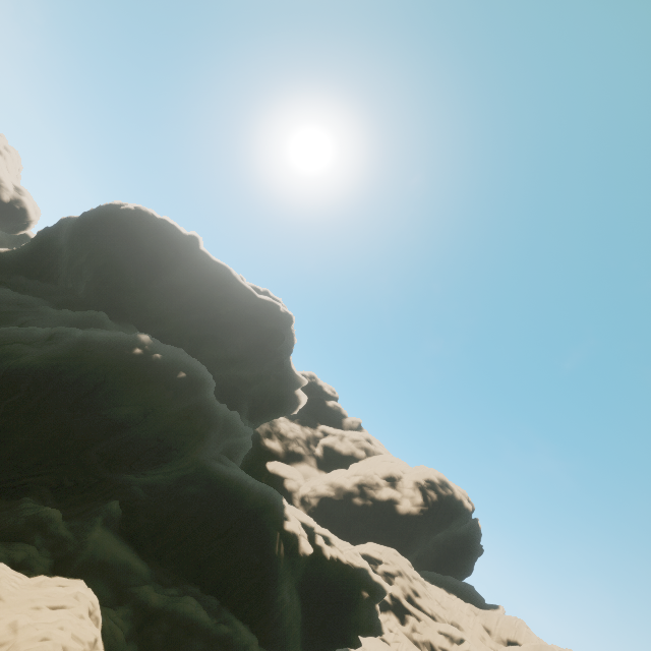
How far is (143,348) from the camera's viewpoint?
2875 centimetres

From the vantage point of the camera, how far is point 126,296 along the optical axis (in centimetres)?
4362

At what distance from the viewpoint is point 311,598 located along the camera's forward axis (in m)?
34.0

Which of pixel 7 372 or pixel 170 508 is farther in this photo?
pixel 170 508

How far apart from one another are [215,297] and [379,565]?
2238 inches

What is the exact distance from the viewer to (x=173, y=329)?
4584 centimetres

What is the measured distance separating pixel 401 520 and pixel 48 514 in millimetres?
76942

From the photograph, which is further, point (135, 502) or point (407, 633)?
point (407, 633)

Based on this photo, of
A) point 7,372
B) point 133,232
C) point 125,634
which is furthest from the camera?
point 133,232

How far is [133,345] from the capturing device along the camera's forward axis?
93.6 ft

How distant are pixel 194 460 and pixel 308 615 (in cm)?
1955

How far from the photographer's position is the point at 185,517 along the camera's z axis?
2778 cm

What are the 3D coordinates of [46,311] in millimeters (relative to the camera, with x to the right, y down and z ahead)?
(-32409, -1594, 37781)

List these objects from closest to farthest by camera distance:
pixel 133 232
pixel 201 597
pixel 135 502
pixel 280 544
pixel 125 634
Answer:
pixel 125 634 < pixel 201 597 < pixel 135 502 < pixel 280 544 < pixel 133 232

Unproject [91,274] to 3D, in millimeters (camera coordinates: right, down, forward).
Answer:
(-32639, -7151, 45312)

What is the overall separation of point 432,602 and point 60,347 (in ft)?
224

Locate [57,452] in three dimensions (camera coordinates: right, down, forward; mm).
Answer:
(-20933, 9891, 25422)

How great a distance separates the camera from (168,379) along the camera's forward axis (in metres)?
28.8

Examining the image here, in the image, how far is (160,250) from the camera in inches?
1923

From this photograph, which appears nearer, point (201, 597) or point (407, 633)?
point (201, 597)

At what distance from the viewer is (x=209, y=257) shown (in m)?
51.4

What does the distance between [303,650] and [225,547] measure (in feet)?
41.2

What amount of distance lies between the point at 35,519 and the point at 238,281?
124 feet
